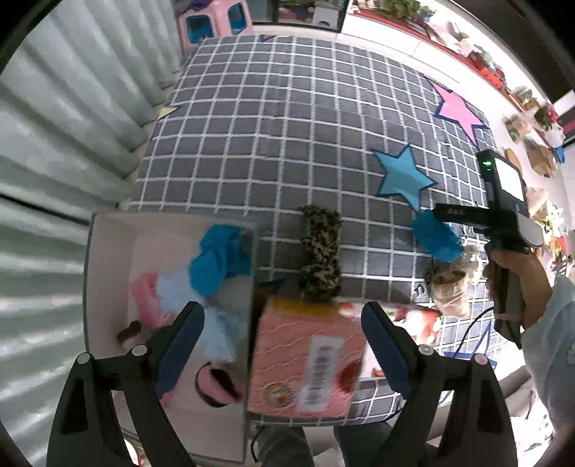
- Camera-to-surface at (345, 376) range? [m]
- 0.131 meters
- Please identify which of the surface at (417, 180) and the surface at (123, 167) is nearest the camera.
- the surface at (417, 180)
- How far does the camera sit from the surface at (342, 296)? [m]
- 0.284 meters
